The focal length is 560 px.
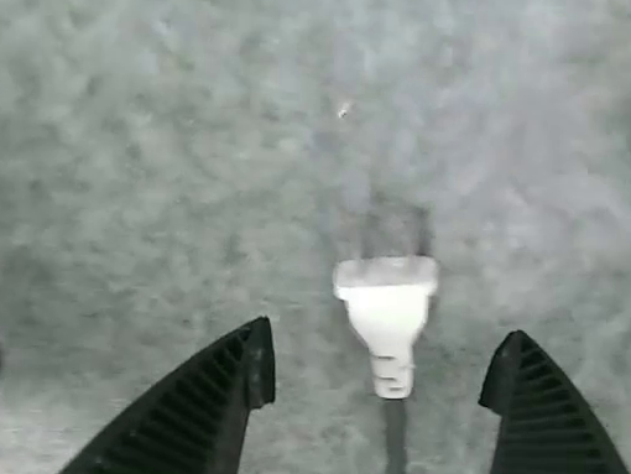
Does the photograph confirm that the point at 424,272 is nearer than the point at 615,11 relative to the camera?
No

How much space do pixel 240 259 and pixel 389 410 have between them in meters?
0.07

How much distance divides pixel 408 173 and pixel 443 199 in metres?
0.01

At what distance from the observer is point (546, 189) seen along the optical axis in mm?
145

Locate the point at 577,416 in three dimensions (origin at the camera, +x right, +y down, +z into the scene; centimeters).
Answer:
(4.7, 3.2, 10.1)

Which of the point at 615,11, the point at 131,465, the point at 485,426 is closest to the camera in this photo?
the point at 131,465

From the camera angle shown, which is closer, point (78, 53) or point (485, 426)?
point (78, 53)

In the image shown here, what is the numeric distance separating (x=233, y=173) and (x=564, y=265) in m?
0.09

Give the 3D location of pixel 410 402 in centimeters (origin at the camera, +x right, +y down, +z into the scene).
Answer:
(3.0, 5.3, 17.9)

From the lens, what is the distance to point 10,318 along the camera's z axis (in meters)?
0.17

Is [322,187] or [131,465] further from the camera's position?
[322,187]

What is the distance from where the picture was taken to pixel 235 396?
0.11m

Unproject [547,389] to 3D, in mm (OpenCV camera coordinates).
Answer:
(45, 29, 109)

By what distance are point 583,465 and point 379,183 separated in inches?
3.12

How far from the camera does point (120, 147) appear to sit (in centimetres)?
14.4

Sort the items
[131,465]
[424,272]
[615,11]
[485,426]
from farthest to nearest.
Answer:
[485,426]
[424,272]
[615,11]
[131,465]

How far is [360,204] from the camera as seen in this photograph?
148mm

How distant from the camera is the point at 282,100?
0.447ft

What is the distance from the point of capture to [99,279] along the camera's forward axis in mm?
163

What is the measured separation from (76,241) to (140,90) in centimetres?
4.9

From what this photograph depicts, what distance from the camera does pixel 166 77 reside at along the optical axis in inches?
5.33

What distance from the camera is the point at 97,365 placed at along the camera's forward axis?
0.586 feet

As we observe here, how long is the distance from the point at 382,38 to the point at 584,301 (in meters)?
0.09
